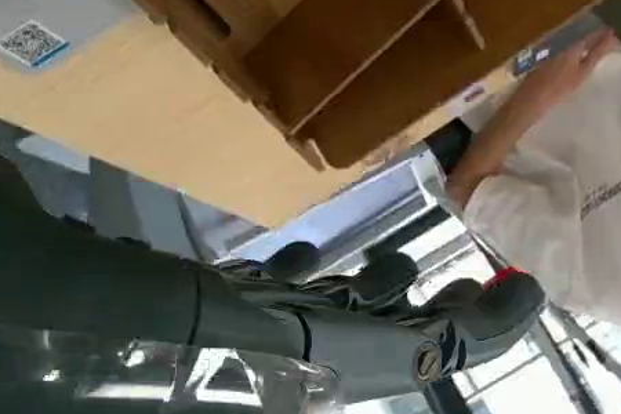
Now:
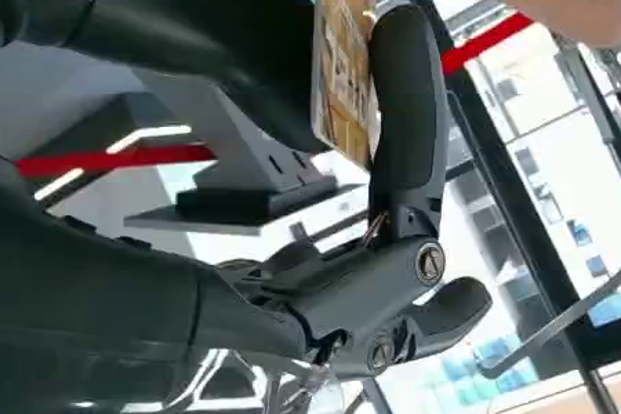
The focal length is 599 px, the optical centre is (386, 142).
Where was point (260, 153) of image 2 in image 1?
out of view
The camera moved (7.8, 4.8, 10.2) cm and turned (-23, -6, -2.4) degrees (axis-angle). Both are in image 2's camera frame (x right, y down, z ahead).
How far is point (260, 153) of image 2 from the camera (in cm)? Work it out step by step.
In image 1: out of view, so can't triangulate
Depth by eye: about 112.5 cm
